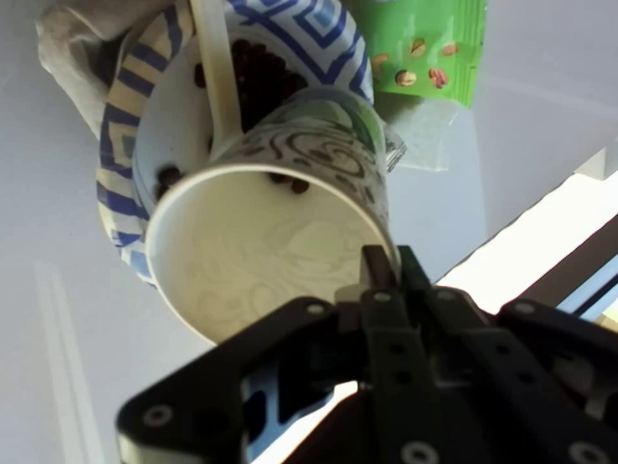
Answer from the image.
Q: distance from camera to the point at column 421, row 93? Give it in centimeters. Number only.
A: 27.1
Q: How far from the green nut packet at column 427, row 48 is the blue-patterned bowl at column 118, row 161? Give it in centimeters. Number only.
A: 16.9
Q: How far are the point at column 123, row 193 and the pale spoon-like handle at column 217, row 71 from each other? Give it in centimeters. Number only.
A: 5.6
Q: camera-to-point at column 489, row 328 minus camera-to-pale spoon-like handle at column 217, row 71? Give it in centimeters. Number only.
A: -6.7
